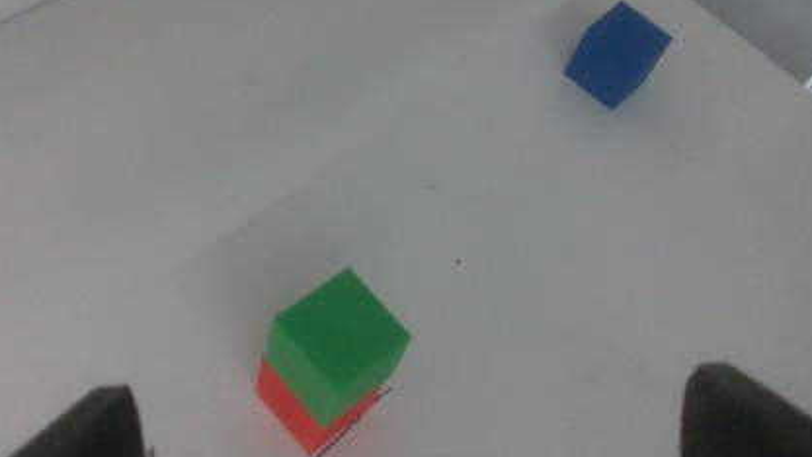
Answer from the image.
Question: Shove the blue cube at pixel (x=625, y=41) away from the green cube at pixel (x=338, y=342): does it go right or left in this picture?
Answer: right

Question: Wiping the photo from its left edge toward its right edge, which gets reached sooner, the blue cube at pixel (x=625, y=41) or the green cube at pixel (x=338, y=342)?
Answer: the green cube

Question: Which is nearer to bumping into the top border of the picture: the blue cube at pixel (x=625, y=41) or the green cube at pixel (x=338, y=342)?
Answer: the blue cube

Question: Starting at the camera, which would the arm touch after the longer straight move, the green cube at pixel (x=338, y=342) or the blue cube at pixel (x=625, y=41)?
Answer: the blue cube

